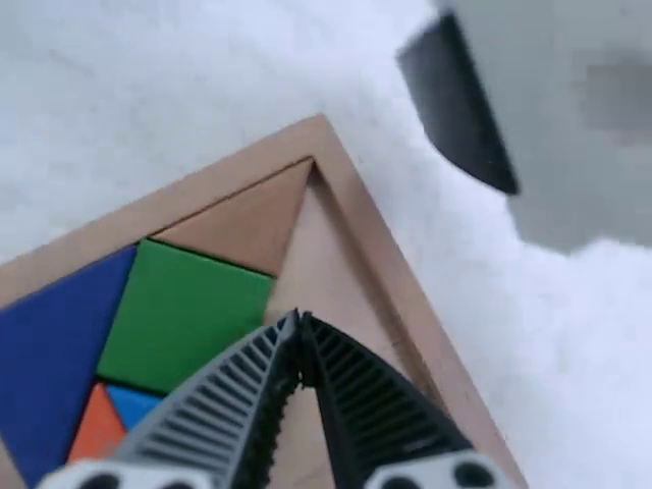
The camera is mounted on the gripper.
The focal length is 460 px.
As for the spot at pixel column 11, row 464 and the spot at pixel column 219, row 123, the farther away is the spot at pixel column 219, row 123.
As for the spot at pixel column 274, row 117 and the green square @ column 179, row 311, the farther away is the spot at pixel column 274, row 117.
The 3D distance between the spot at pixel column 219, row 123 and the green square @ column 179, row 311 comes to 59 millimeters.
From the viewpoint of this photo, the square wooden tray @ column 376, row 219 is 135 millimeters away.
The distance of the spot at pixel column 11, row 464 from the square wooden tray @ column 376, row 219 is about 115 millimeters.
The real-world distance between the spot at pixel column 346, row 193 and the spot at pixel column 230, row 155 is approximately 35 millimeters.
